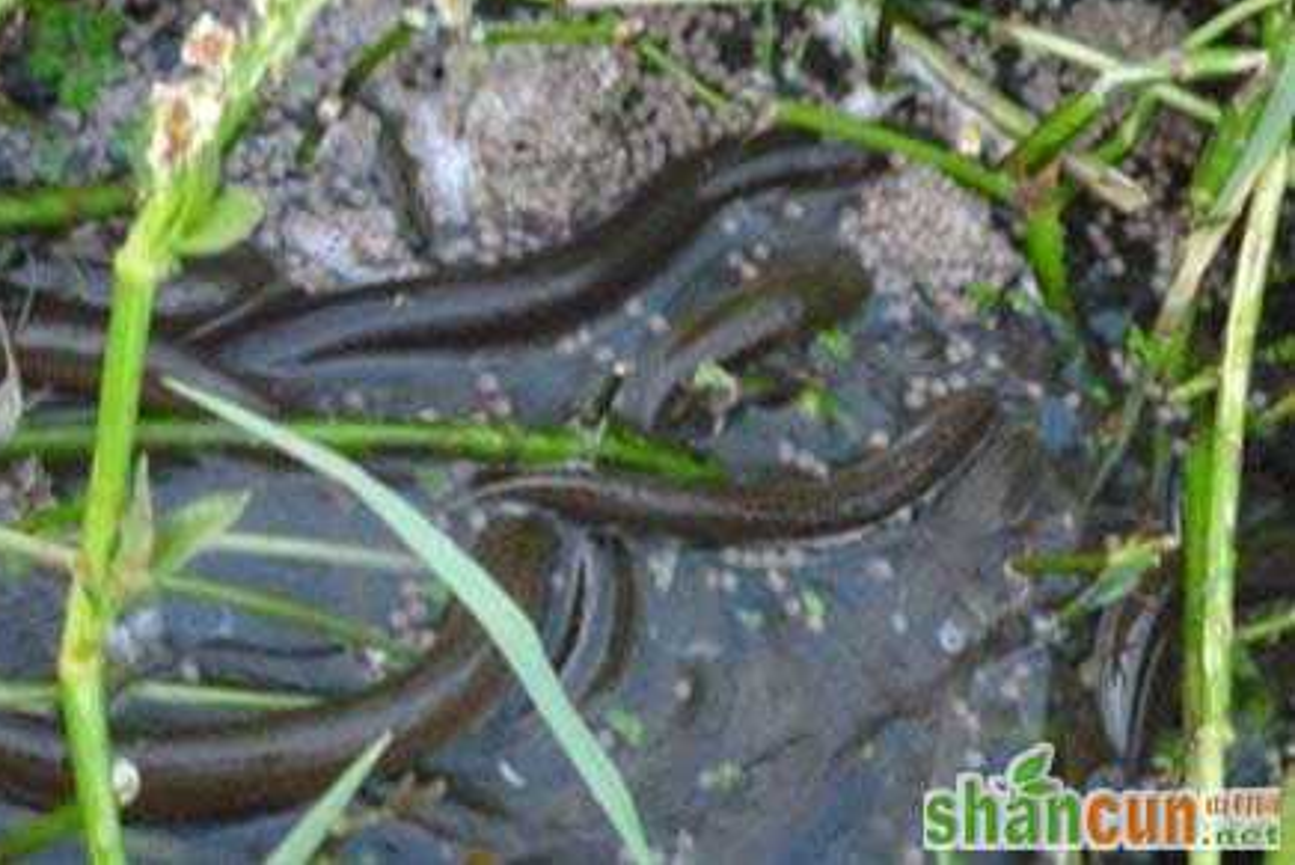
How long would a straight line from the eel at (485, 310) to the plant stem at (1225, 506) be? Just about 184 millimeters.
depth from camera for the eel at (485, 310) Looks like 954 millimeters.
